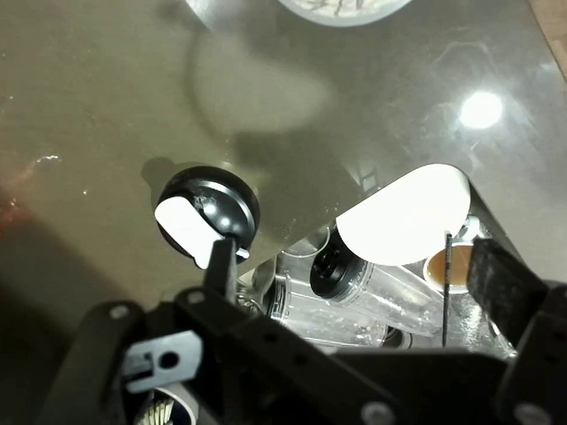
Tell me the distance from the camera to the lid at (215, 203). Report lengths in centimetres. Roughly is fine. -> 37
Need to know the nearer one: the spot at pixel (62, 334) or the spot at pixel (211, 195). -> spot at pixel (211, 195)
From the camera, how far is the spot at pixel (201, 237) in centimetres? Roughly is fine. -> 37
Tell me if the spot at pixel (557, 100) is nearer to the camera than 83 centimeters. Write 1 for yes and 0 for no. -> 1
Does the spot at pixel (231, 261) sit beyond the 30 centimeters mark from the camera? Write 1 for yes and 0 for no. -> 0
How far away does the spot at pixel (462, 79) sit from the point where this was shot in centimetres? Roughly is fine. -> 33
